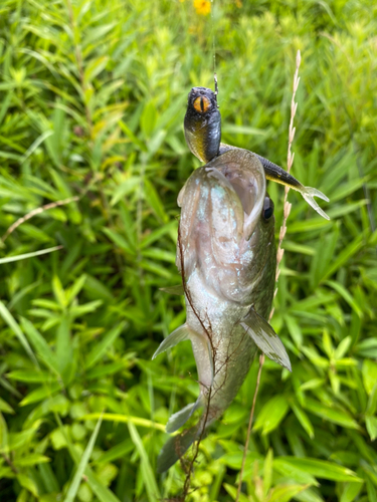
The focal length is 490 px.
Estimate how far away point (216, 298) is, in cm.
20.3
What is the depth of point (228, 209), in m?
0.186
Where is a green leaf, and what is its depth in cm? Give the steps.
Position in the image: (322, 469)
Endpoints: (278, 458), (362, 480)
Size in pixels = √((362 - 278)² + (480 - 458)²) = 87 px
Actual size ≈ 7.0 cm
Depth = focal length · actual size / size in pixels = 490 · 7.0 / 87 = 39.4 cm
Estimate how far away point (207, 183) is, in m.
0.184
